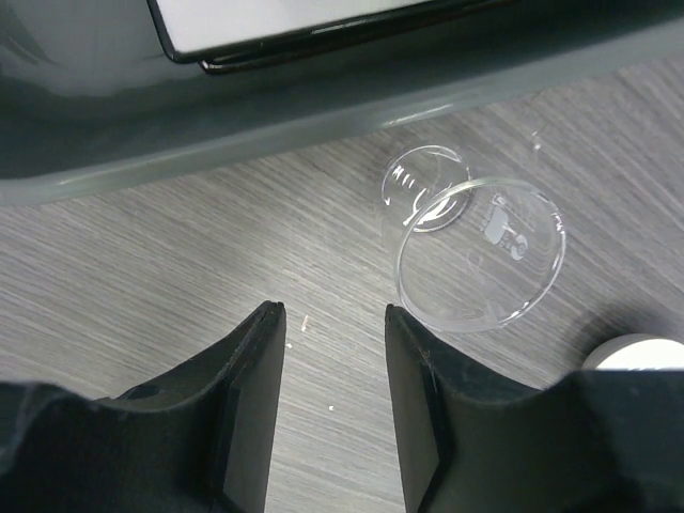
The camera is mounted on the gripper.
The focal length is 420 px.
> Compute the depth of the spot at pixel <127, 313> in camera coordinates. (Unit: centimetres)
21.8 centimeters.
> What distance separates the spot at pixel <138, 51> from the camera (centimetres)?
16.0 centimeters.
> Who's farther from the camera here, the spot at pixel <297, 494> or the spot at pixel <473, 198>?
The spot at pixel <297, 494>.
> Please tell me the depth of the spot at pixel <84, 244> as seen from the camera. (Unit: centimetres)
19.8 centimeters.
